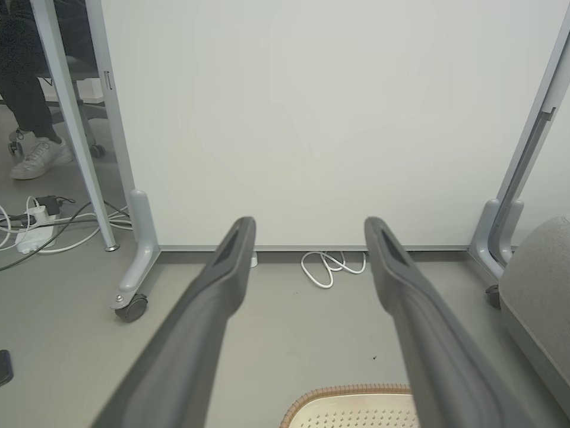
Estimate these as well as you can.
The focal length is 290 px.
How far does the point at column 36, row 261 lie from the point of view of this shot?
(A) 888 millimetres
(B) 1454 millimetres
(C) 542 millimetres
A
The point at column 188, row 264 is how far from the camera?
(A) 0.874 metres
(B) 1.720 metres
A
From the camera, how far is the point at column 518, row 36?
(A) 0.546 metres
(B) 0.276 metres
A
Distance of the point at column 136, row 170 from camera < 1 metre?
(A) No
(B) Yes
B
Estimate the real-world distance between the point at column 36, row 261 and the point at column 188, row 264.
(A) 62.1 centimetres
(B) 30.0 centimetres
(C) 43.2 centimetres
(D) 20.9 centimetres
C
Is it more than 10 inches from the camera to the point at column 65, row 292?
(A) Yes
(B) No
A
